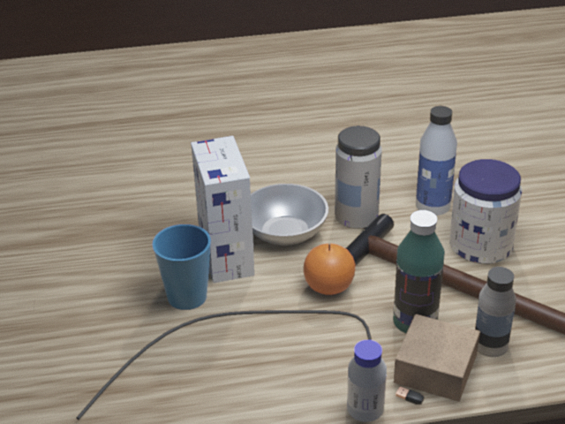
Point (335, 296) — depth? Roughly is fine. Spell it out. one hundred twenty-seven centimetres
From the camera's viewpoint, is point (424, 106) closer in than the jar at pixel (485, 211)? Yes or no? no
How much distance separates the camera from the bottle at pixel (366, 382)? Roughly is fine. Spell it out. one hundred seven centimetres
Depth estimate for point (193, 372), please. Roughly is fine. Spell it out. one hundred seventeen centimetres
